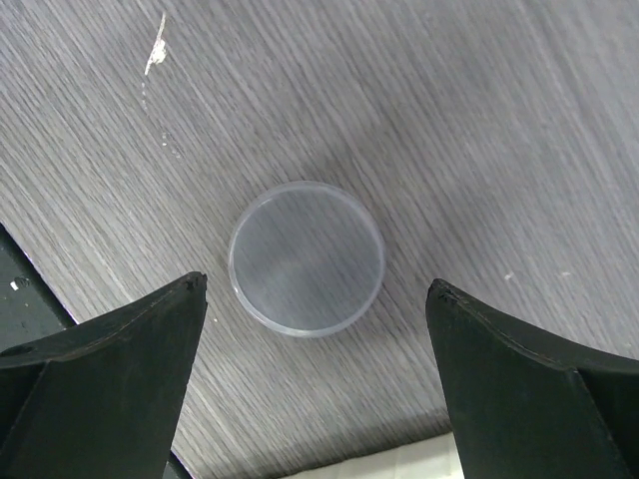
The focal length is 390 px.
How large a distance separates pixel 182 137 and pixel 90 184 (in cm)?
4.5

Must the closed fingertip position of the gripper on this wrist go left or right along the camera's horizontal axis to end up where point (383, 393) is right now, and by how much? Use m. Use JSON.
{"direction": "right", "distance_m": 0.031}

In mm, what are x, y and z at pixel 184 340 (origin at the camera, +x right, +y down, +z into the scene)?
(-45, 33, 128)

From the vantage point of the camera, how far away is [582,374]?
61 mm

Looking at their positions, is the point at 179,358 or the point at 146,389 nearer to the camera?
the point at 146,389

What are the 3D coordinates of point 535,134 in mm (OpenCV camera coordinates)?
(83, -41, 150)

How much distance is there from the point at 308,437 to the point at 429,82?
163 millimetres

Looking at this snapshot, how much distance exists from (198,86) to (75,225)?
8.0cm

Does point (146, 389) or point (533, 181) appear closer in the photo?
point (146, 389)

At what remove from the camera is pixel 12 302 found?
6.82 inches

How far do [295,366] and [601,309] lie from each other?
0.435 ft

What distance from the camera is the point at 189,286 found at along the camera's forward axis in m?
0.13

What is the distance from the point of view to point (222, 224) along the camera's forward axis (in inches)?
6.42

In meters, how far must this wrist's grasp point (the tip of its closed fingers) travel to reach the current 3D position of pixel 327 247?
0.02

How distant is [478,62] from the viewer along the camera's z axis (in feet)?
0.48

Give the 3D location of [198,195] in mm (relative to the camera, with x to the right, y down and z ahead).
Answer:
(-51, -18, 161)

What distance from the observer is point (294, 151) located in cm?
15.6

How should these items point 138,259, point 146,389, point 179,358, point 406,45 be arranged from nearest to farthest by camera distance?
point 146,389 → point 179,358 → point 406,45 → point 138,259

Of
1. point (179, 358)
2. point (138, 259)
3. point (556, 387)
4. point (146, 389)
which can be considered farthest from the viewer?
point (138, 259)

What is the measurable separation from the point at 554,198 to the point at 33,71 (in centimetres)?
21.4

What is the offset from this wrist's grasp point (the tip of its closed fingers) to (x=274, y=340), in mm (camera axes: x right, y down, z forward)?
(-18, 27, 23)

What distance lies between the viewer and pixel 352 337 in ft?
0.56

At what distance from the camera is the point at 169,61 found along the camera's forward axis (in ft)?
0.50

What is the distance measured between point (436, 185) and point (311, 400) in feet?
0.36

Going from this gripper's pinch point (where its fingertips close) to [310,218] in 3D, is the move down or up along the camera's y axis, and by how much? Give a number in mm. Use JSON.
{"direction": "up", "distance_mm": 27}

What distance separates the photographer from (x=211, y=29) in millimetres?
149
